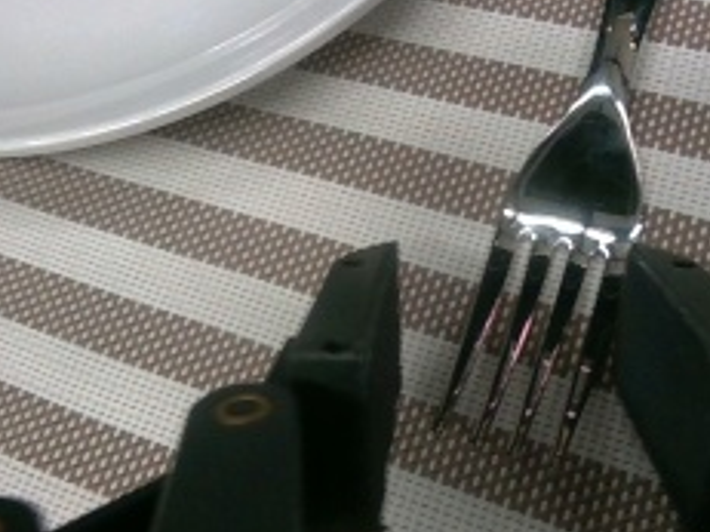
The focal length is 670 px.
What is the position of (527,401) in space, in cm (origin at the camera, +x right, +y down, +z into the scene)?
(2.8, 2.2, 10.7)

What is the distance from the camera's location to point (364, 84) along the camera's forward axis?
0.451 ft

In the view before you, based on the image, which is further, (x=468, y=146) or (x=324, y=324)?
(x=468, y=146)

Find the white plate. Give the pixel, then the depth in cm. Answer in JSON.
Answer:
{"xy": [72, 7], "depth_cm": 16.0}

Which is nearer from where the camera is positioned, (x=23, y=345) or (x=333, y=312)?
(x=333, y=312)

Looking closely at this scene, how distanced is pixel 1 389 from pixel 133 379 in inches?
1.09

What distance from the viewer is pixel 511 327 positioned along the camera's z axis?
0.100m

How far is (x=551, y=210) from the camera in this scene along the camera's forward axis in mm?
99

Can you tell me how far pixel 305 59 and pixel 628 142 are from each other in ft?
0.233

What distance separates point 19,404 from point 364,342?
91 mm

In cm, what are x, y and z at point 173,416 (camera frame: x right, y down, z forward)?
(-3.2, 2.7, 12.6)

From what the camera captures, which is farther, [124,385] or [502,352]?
[124,385]

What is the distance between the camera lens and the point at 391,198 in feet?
0.418

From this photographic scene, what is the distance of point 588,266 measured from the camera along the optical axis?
96 mm

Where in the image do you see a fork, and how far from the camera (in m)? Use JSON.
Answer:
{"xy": [570, 226], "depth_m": 0.098}

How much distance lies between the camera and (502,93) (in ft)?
0.420

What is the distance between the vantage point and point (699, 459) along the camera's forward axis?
6.8cm

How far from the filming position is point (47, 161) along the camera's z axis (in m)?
0.154

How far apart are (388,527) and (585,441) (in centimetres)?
3.5
